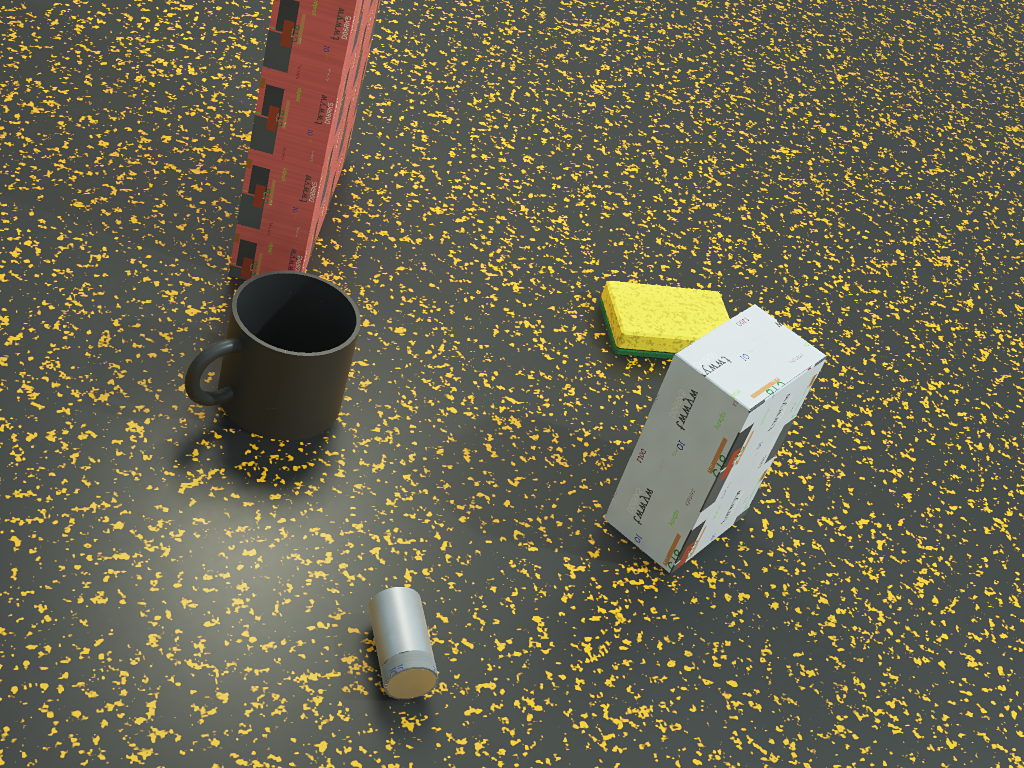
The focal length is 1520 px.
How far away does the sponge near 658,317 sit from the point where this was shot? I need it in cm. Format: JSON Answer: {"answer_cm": 122.4}
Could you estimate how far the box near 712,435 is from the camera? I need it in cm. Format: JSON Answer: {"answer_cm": 97.7}
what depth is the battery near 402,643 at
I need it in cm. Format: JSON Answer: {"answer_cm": 91.0}
